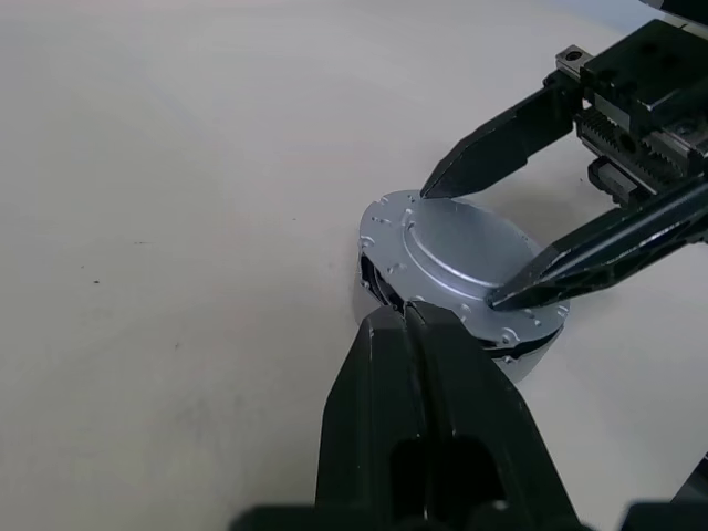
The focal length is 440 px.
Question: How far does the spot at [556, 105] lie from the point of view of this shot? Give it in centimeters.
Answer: 17.5 centimeters

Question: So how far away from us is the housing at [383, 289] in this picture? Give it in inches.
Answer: 6.4 inches

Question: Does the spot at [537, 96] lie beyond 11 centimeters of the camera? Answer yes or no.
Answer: Yes

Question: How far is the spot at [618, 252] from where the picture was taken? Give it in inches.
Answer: 4.9 inches

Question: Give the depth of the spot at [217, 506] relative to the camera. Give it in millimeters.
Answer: 130 millimeters

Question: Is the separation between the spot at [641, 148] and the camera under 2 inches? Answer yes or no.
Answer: No

